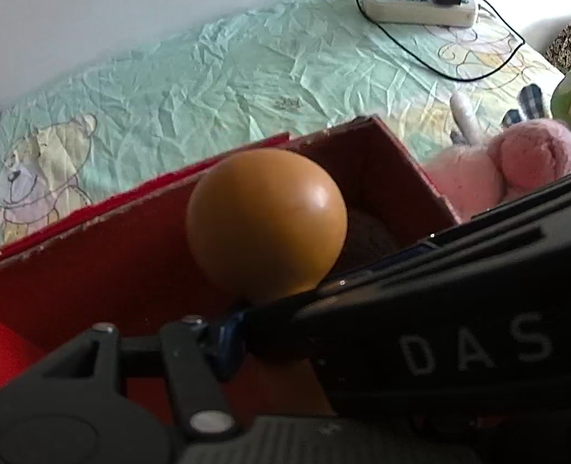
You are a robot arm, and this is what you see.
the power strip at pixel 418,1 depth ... 47.5 centimetres
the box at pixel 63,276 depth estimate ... 22.4 centimetres
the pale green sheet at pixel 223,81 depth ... 45.4 centimetres
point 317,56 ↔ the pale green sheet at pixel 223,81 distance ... 12.0 centimetres
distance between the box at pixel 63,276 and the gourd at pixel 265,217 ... 17.1 centimetres
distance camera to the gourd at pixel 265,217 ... 12.0 centimetres
